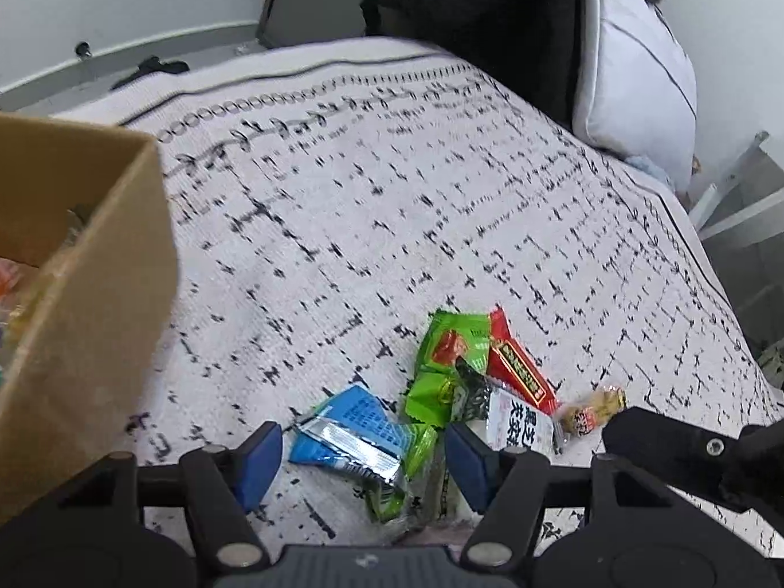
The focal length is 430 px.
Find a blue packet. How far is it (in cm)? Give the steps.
Location: (348, 433)
Endpoints: (303, 419), (409, 443)
Apparent span = sqrt((409 - 303)^2 + (443 - 419)^2) = 109 px
Real span: about 4.5 cm
Depth = focal length * real span / apparent span = 430 * 4.5 / 109 = 17.8 cm
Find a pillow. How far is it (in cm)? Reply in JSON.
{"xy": [634, 105], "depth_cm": 39.4}
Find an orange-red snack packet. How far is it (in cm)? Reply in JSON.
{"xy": [510, 363], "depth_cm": 21.9}
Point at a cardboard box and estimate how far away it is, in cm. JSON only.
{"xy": [116, 306], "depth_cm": 11.3}
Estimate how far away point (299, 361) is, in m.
0.197
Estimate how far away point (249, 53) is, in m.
1.167
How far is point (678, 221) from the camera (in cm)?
38.8
